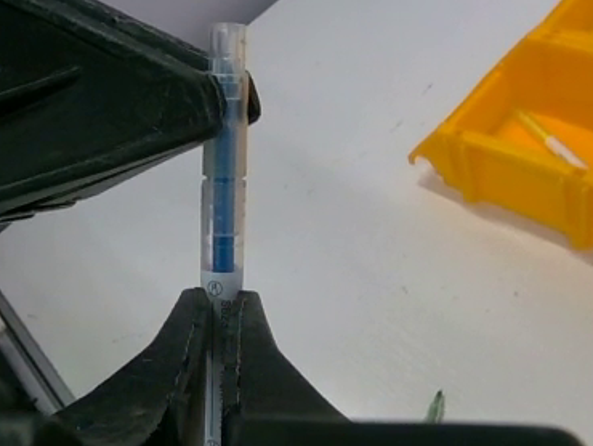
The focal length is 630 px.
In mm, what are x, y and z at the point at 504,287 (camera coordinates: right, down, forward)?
(145, 46, 455)

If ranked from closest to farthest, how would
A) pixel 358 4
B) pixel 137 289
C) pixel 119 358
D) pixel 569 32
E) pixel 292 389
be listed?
pixel 292 389 < pixel 569 32 < pixel 119 358 < pixel 137 289 < pixel 358 4

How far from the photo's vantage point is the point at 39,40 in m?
0.143

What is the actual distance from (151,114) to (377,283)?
373 mm

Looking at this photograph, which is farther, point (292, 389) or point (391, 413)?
point (391, 413)

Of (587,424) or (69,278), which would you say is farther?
(69,278)

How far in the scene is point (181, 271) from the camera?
56.5 centimetres

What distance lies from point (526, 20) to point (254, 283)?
14.86 inches

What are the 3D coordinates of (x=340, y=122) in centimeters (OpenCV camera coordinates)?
(4.2, -9.9, 62.7)

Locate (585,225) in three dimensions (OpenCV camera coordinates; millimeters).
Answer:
(190, 2, 429)

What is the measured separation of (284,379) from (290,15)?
75.6 centimetres

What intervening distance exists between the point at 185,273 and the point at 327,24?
36.2 centimetres

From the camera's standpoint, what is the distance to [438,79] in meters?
0.621

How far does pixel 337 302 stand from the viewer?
0.491m

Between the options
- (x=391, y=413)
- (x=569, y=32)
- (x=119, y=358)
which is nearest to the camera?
(x=391, y=413)

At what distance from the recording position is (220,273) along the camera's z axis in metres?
0.139

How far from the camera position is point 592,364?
0.401m

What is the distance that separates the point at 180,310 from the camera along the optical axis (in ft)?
0.418

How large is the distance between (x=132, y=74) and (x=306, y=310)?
0.374 meters

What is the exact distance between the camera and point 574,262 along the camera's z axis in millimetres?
451

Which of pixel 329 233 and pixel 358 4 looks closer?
pixel 329 233

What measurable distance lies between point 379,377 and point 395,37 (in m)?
0.398

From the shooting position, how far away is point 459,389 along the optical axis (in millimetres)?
417
